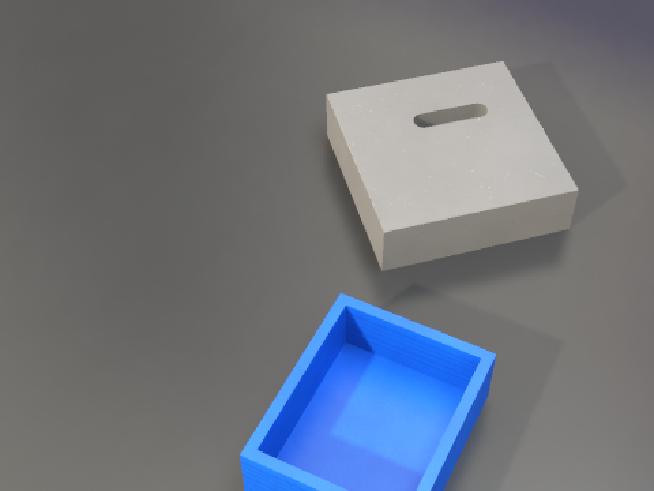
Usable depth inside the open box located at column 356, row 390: 3cm
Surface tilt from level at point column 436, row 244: 90 degrees
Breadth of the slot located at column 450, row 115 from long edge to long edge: 1cm
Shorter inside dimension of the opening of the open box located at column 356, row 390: 7cm
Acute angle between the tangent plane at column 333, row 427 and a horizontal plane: 0 degrees
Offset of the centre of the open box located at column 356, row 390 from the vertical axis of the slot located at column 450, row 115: 19cm
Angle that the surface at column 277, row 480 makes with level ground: 90 degrees
